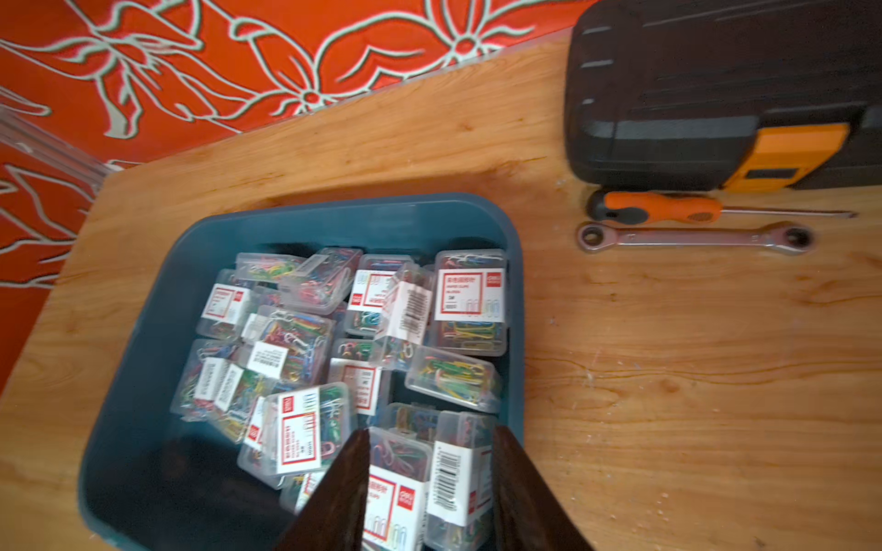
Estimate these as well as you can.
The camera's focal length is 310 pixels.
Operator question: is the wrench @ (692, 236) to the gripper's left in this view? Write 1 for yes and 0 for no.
0

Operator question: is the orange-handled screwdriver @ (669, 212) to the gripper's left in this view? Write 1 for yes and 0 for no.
0

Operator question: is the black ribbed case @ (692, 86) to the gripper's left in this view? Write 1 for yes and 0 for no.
0

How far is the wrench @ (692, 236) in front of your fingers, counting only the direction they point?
15 centimeters from the fingertips.

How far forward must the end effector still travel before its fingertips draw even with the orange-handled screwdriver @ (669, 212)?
About 16 centimeters, forward only.

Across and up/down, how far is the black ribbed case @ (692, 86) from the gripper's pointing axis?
Go 17 centimeters to the right and 10 centimeters up.

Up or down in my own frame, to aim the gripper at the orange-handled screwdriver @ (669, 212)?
Move up.

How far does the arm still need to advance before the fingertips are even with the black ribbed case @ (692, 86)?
About 17 centimeters.

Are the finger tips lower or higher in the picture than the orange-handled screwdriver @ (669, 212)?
The finger tips are lower in the picture.

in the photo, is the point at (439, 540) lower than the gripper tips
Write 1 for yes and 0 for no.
1.

